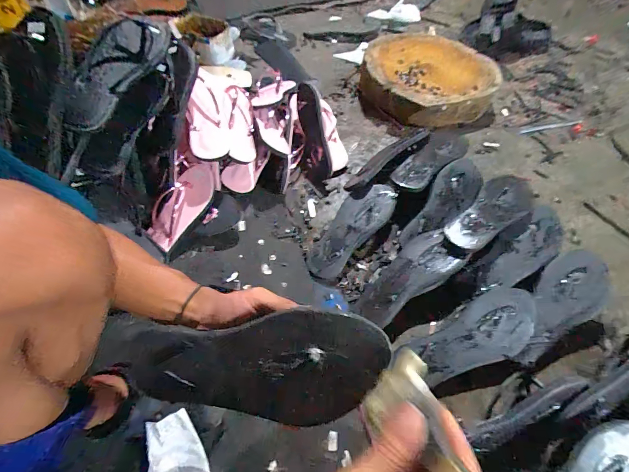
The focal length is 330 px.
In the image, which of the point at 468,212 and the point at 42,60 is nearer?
the point at 42,60

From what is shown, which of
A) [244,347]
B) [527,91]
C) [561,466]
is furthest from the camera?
[527,91]

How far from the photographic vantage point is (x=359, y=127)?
0.86 meters

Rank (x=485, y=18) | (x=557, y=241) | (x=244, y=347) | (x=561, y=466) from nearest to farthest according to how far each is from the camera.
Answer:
(x=244, y=347), (x=561, y=466), (x=557, y=241), (x=485, y=18)

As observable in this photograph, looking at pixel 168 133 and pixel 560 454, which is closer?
pixel 560 454

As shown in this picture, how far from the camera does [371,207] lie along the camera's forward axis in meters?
0.66

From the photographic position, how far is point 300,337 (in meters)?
0.28

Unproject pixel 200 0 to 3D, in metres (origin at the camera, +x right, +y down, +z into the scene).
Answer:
(-0.590, -1.214, 1.695)

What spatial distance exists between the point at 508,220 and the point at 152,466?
0.68 metres

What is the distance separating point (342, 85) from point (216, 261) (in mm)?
667

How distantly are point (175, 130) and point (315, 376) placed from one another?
54.1 cm

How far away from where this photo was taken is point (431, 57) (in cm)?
89.5

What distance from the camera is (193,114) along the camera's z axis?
2.146 feet

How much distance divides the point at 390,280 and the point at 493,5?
3.573 feet

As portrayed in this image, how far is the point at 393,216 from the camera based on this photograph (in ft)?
2.16

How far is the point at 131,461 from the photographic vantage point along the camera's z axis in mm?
446

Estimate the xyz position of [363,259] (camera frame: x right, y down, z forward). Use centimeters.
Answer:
(9.7, 4.7, 65.7)

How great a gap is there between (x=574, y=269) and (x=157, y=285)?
2.104ft

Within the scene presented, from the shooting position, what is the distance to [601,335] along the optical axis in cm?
54.4

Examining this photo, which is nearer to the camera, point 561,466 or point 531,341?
point 561,466

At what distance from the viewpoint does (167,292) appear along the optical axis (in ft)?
1.11

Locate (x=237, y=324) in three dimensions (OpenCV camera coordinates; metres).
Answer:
(-0.070, 0.081, 0.300)

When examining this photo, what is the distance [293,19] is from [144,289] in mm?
1202
